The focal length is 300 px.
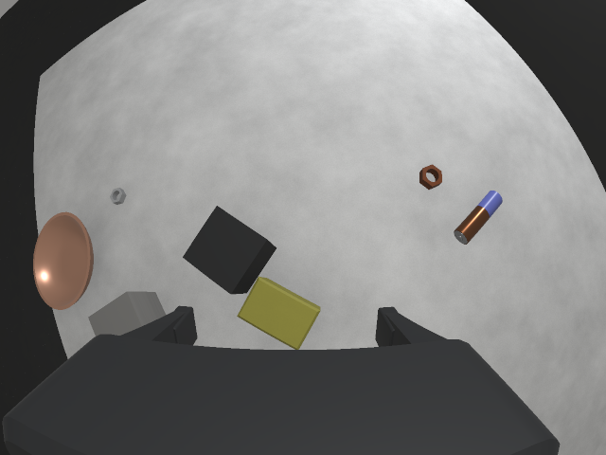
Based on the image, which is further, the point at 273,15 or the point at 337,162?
the point at 273,15

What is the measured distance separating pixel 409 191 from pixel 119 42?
0.385 meters

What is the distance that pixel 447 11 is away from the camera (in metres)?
0.256

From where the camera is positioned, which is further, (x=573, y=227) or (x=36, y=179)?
(x=36, y=179)

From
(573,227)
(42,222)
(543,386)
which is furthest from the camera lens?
(42,222)

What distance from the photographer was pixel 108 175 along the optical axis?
9.26 inches

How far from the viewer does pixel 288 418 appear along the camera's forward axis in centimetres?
4.6

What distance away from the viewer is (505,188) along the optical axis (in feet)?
0.692

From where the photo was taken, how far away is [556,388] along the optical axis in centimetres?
17.1

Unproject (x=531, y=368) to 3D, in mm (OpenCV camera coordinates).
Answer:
(194, 120, 179)

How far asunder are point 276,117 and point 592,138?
1.585ft

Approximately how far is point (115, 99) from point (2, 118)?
2.039 meters

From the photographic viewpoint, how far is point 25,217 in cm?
94.2

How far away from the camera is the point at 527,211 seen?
0.675 feet

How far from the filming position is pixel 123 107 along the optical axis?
9.87 inches

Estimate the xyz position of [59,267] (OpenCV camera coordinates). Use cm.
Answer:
(-23.5, 3.9, 21.6)

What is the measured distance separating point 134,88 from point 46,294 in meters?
0.224
